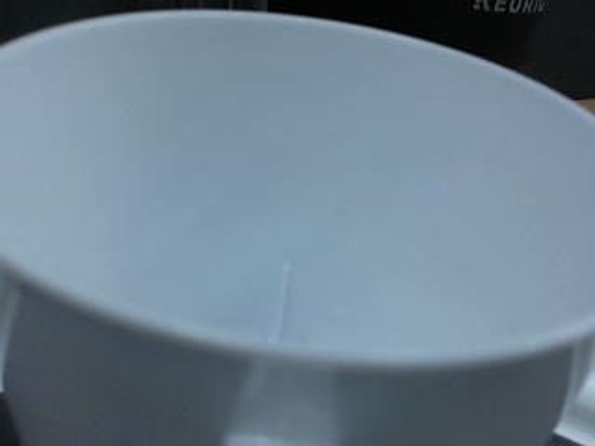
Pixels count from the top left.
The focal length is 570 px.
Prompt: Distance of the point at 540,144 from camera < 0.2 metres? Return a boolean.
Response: True

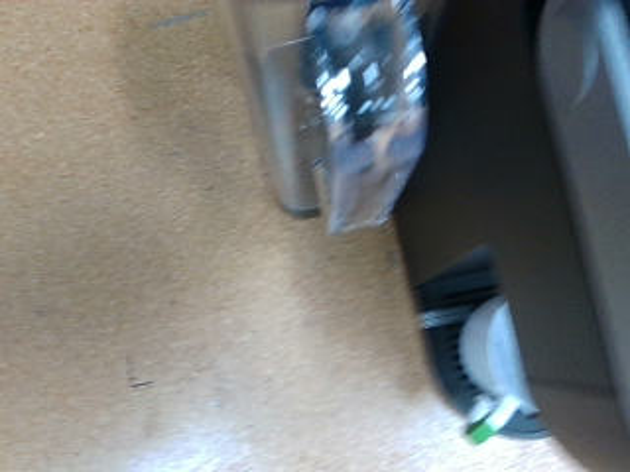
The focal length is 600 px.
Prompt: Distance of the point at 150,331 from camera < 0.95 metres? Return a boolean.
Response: True

